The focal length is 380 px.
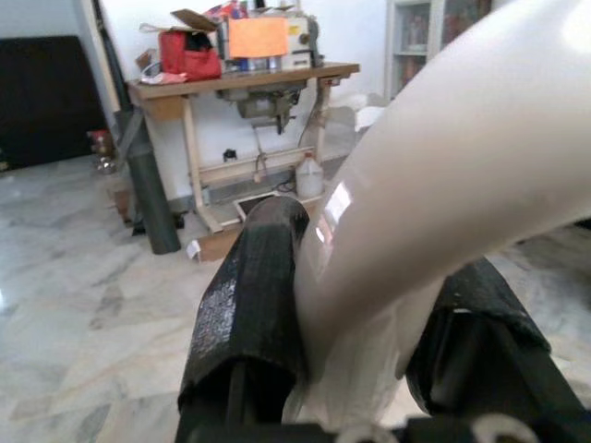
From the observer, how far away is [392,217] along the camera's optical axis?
59mm

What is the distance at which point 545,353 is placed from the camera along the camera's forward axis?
0.07m

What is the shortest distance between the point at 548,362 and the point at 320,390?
4.0 centimetres

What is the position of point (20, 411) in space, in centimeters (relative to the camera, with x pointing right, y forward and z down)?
(-71.6, 97.6, 49.7)

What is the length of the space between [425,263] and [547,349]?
3.0 cm

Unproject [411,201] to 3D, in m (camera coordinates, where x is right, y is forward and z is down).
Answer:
(0.017, 0.057, -0.003)

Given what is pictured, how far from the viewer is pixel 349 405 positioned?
0.227 ft

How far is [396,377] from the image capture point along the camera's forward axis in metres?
0.07

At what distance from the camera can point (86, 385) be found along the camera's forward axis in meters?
1.03

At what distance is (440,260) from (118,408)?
113.5 centimetres

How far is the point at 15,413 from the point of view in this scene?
974mm

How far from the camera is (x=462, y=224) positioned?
55mm

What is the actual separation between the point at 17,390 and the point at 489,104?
1.35 meters

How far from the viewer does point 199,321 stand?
6.4cm

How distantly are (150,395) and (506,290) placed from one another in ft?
3.65

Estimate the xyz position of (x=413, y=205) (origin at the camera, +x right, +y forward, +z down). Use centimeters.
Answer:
(1.8, 5.7, -0.2)

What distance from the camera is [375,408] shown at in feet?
0.23
